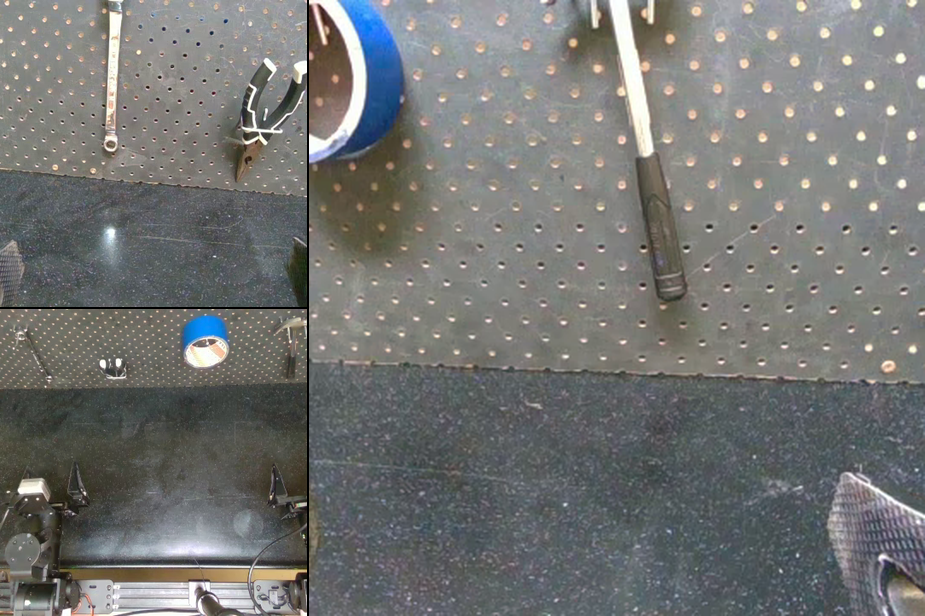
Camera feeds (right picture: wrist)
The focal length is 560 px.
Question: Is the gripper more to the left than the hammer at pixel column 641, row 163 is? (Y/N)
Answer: Y

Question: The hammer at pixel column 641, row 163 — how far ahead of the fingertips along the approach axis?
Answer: Roughly 240 millimeters ahead of the tips.

